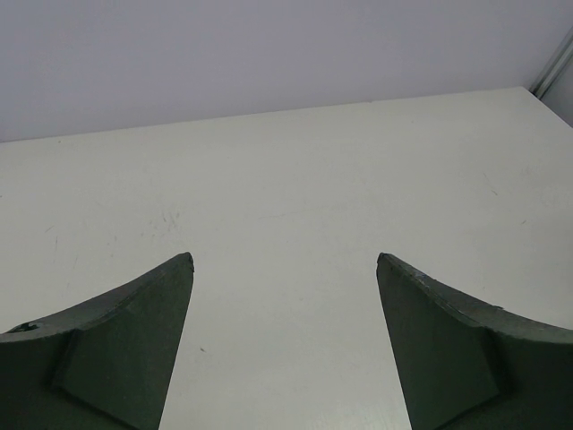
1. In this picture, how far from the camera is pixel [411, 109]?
The depth of pixel [411, 109] is 28.5 in.
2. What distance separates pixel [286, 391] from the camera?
From the viewpoint of this photo, pixel [286, 391] is 15.1 in away.
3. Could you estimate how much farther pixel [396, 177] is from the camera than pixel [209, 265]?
The depth of pixel [396, 177] exceeds that of pixel [209, 265] by 5.0 in.
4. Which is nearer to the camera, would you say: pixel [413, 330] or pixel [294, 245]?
Between pixel [413, 330] and pixel [294, 245], the lens is nearest to pixel [413, 330].
